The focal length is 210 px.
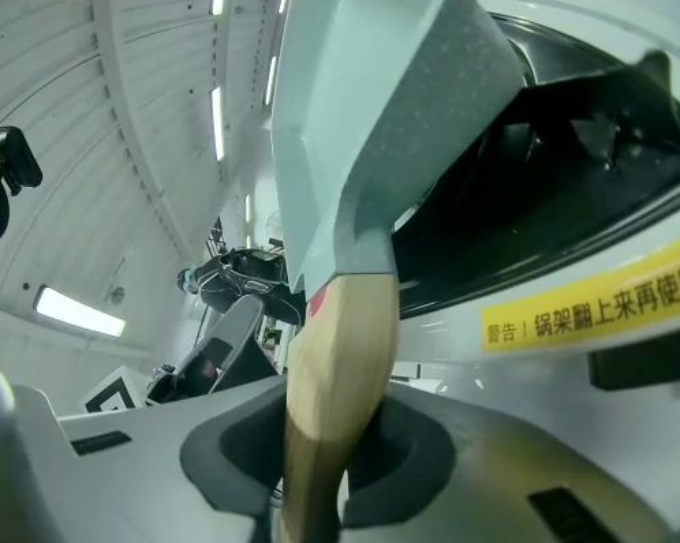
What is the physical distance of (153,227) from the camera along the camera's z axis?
94.38 inches

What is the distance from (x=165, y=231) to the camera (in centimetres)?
276.5

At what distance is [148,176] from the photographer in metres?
1.81

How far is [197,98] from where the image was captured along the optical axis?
224.0 cm

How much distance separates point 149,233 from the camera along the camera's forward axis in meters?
2.33

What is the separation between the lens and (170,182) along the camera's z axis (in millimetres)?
2447

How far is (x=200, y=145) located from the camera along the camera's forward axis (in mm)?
2916

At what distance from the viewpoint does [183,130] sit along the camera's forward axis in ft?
7.47
